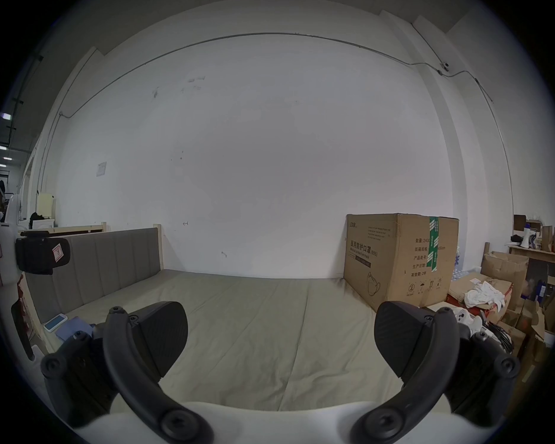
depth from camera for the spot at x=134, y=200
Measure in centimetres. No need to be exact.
122 centimetres

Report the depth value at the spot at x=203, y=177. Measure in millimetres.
1219 millimetres

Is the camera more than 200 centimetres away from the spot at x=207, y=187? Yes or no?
No

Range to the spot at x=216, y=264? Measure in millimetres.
1234 millimetres

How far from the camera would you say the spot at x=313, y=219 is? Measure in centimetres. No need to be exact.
123 centimetres

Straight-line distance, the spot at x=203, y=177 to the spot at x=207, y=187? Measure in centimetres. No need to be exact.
9 centimetres

